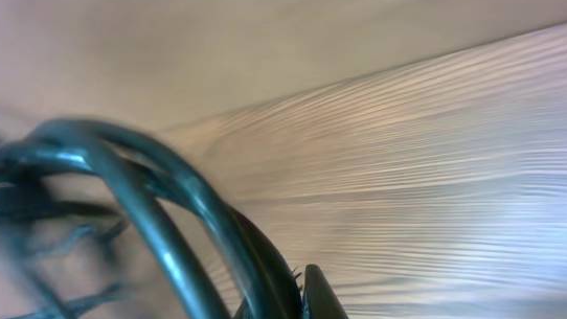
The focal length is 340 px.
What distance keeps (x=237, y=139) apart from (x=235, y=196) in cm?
10.1

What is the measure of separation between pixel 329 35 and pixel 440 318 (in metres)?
0.322

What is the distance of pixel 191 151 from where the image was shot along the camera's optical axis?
0.660 m

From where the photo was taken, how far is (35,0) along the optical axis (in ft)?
1.376

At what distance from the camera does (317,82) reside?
1.614 feet

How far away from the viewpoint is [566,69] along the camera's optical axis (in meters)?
0.308

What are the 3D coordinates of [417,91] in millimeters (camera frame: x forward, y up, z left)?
(399, 82, -162)

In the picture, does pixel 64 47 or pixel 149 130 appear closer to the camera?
pixel 64 47

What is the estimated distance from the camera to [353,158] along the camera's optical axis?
0.427m

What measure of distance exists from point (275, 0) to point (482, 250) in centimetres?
32.5

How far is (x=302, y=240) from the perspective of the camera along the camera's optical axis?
43.5 centimetres

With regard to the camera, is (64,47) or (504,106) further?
(64,47)

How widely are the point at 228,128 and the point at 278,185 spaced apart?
0.576 ft

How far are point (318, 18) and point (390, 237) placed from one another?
0.256 m

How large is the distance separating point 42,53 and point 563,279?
70.7 cm

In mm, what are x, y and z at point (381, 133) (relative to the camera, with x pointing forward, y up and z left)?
(413, 32, -121)

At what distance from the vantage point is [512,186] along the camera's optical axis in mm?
307

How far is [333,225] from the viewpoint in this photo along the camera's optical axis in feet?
1.359

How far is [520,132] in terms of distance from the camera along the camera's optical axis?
0.316 meters

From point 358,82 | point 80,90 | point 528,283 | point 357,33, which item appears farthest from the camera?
point 80,90

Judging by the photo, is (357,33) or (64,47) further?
(64,47)

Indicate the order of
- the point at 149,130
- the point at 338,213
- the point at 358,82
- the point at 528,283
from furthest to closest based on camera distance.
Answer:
the point at 149,130 > the point at 358,82 > the point at 338,213 > the point at 528,283

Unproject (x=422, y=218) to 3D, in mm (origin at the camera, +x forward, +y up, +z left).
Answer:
(350, -62, -146)
